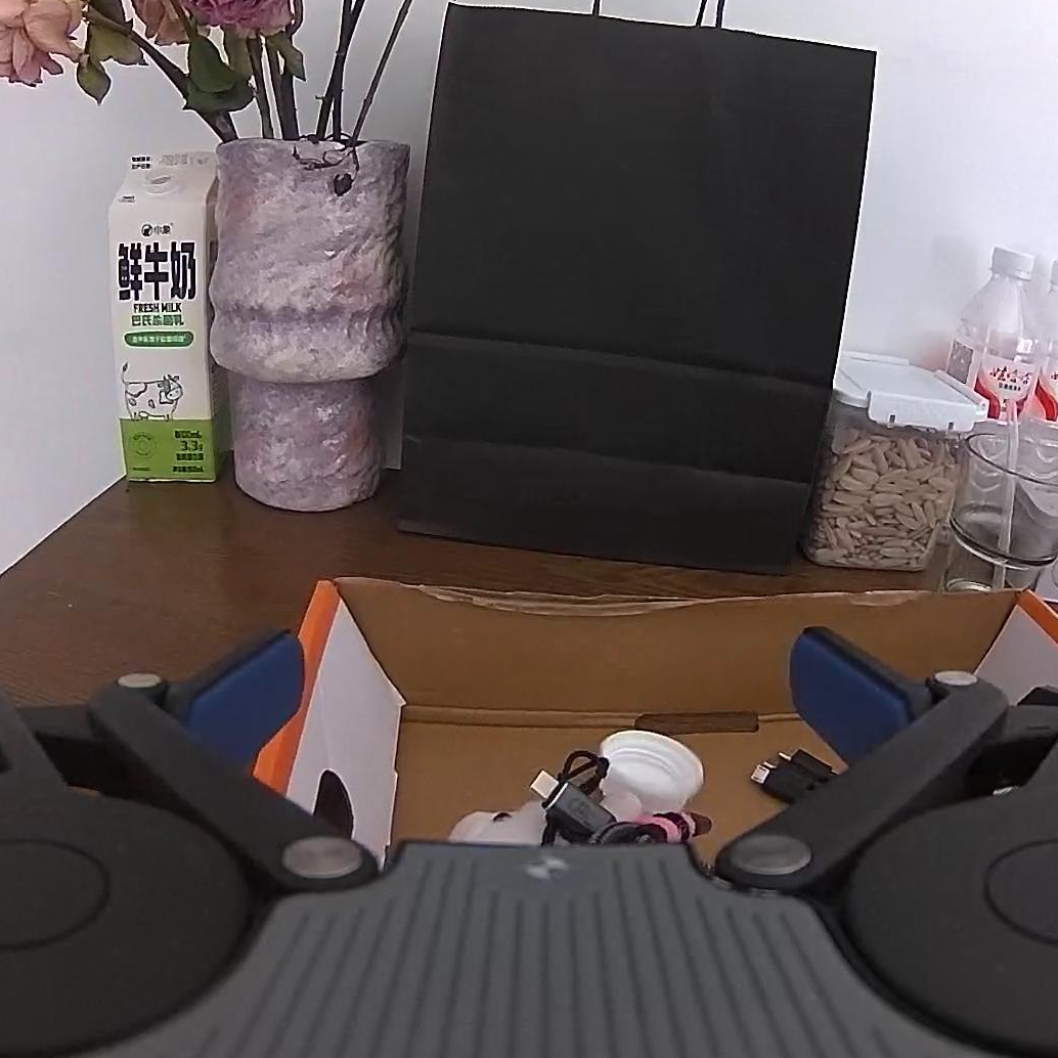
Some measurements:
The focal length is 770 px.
Query: At which pixel can you see the open cardboard box, and how far away, in millimeters?
Result: (658,631), 309 mm
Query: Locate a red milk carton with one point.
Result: No red milk carton in view, so I can't say.
Query: Point to a milk carton.
Result: (167,334)
Query: Locate the black paper bag and estimate the distance from the camera (millimeters).
Result: (637,293), 429 mm
